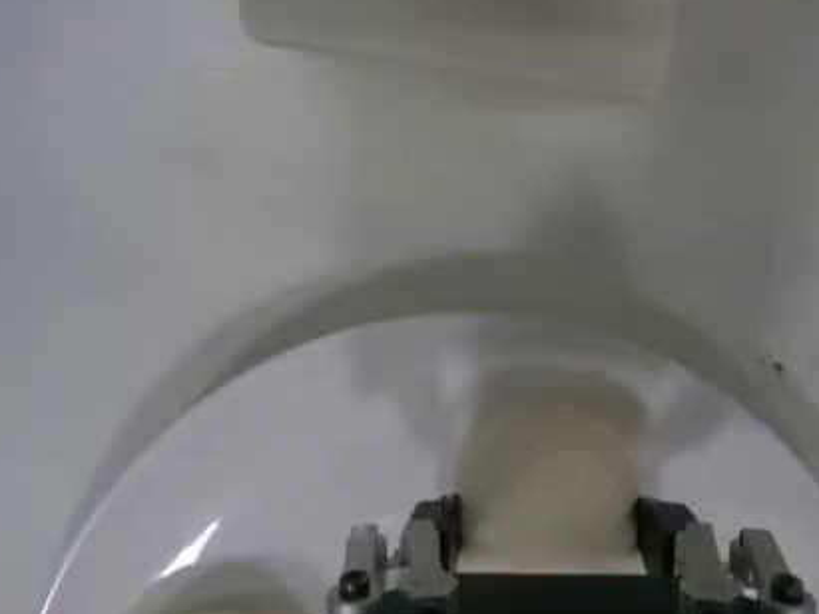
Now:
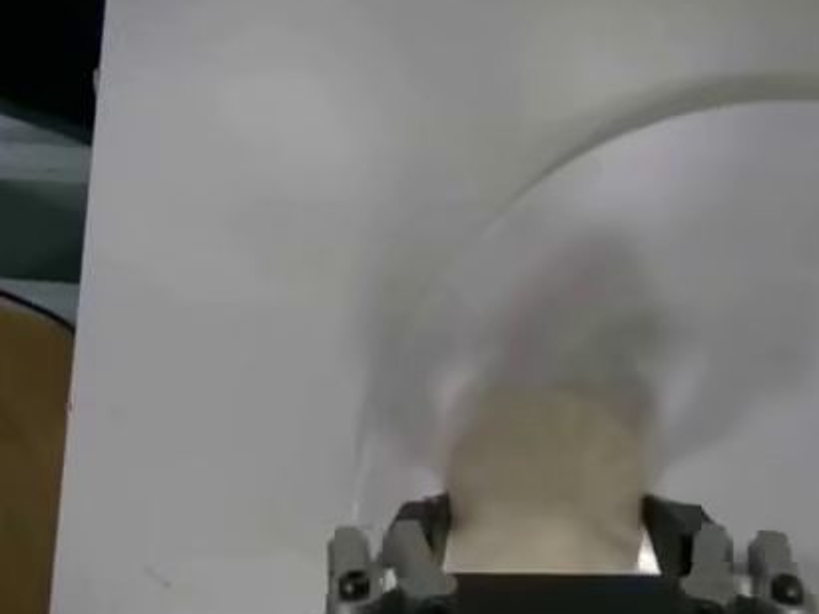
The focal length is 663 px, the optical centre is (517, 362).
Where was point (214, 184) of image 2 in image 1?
out of view
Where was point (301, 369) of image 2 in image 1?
out of view
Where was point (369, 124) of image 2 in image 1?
[36, 314]
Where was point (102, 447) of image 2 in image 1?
out of view
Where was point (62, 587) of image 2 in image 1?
out of view
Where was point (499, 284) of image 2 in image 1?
[163, 508]
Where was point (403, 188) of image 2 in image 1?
[79, 383]
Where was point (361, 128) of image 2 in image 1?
[27, 319]
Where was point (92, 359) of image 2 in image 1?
out of view
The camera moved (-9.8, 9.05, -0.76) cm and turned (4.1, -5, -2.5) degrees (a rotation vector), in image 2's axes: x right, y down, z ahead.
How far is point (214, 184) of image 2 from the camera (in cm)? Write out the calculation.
In image 1: out of view, so can't triangulate
Depth by eye ≈ 27.4 cm
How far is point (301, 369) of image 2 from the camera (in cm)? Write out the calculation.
In image 1: out of view, so can't triangulate
Depth by eye ≈ 26.8 cm
